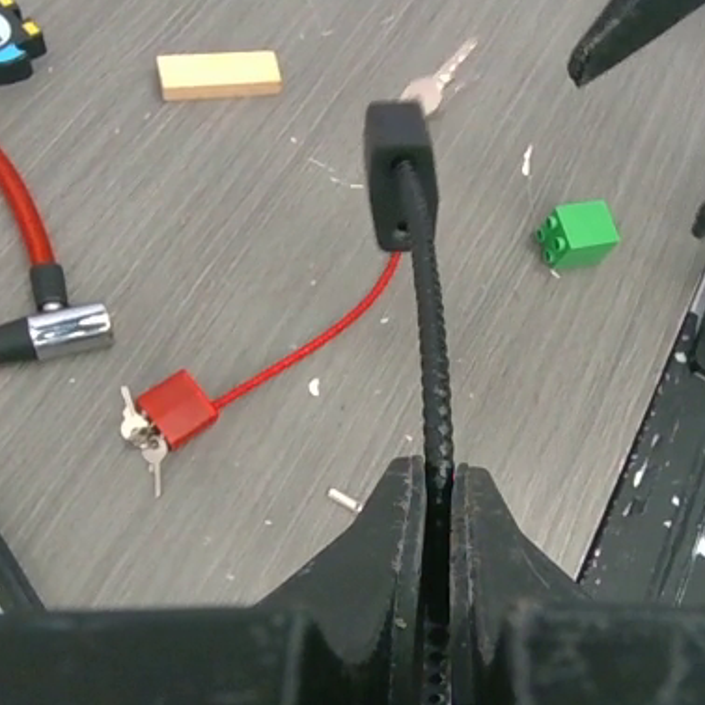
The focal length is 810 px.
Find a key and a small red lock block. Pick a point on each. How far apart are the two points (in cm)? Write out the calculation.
Key: at (439, 81), depth ≈ 57.0 cm
Small red lock block: at (176, 405), depth ≈ 42.9 cm
Gap in the image plane ≈ 26.3 cm
Depth gap = 57.0 − 42.9 = 14.1 cm
Total distance = √(gap in the image plane² + depth gap²) = √(26.3² + 14.1²) = 29.8 cm
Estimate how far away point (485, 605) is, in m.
0.08
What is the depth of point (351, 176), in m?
0.53
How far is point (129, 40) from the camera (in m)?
0.52
